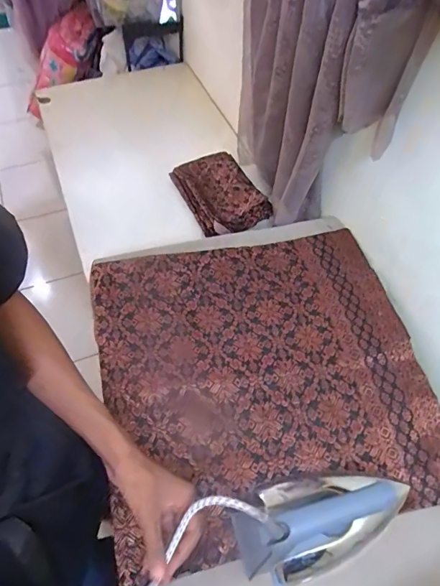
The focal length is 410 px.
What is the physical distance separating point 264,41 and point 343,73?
11.99 inches

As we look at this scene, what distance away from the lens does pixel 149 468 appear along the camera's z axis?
0.46m

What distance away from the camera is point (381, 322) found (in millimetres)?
689

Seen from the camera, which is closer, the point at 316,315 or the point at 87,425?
the point at 87,425

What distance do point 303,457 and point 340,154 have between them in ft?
1.65

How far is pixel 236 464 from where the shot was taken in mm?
556

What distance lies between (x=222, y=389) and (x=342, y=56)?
52.8 centimetres

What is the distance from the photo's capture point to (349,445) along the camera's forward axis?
1.891 feet

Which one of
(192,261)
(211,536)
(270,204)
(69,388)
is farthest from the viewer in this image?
(270,204)

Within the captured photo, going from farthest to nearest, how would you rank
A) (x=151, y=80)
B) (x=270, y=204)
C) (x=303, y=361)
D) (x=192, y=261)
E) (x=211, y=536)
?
(x=151, y=80)
(x=270, y=204)
(x=192, y=261)
(x=303, y=361)
(x=211, y=536)

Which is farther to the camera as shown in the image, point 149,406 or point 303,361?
point 303,361

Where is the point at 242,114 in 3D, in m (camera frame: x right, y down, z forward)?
(0.058, -0.456, 1.038)

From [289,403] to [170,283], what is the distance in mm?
286

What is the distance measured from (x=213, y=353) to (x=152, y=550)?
285 mm

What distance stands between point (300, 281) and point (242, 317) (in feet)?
0.44

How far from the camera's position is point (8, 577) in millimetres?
388

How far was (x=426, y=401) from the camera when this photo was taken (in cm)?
60.8

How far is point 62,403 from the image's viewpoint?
1.499ft

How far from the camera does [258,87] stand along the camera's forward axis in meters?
0.91

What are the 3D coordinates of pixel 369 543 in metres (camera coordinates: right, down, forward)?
(0.187, 0.314, 0.509)

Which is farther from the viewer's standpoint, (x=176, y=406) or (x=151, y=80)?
(x=151, y=80)

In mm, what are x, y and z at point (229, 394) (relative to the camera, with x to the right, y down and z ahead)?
(15, 153, 610)

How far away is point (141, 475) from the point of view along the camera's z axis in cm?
45.4
